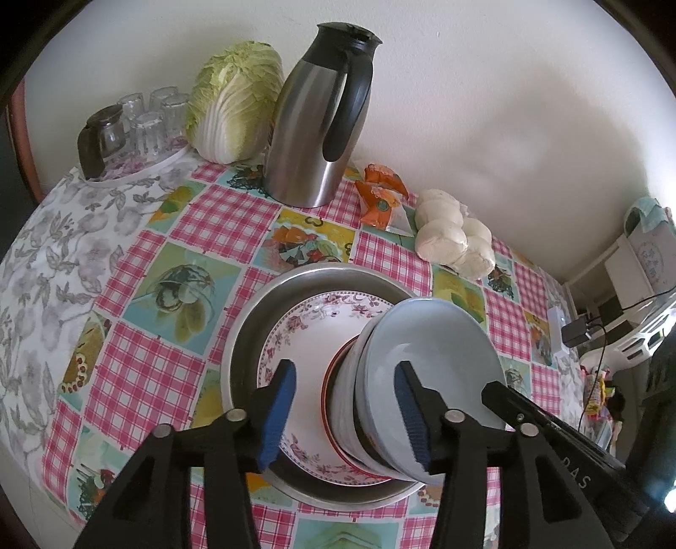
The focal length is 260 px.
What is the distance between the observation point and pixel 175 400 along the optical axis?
0.202 m

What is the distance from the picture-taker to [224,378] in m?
0.173

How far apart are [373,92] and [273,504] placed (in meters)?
0.611

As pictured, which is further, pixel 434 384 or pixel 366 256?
pixel 366 256

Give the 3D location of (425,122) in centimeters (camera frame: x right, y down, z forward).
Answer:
(15.9, -33.4, 39.4)

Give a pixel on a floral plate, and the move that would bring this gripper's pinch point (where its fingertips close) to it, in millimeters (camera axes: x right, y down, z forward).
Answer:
(313, 334), offset (-27, 0, 113)

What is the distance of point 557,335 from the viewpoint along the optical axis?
0.422 metres

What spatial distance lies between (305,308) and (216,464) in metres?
0.180

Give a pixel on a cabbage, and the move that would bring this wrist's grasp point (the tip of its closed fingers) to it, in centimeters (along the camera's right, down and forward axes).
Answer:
(233,101), offset (-14.7, -29.8, 12.3)

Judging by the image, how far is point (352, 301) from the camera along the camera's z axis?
259 millimetres

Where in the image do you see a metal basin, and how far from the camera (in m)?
[249, 325], 0.204 m

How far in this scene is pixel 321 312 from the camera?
248mm

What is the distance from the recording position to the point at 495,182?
458mm

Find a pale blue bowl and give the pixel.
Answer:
(427, 355)

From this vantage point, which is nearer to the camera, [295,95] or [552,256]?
[295,95]

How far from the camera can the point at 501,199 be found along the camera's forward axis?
48.6 cm

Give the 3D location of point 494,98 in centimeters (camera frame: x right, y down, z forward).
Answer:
(28.1, -36.7, 31.0)

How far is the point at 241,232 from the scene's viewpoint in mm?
314

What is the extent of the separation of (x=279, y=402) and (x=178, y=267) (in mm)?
254

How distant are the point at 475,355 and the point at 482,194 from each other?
47.9cm

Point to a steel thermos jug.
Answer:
(317,123)

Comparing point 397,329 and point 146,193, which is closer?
point 397,329
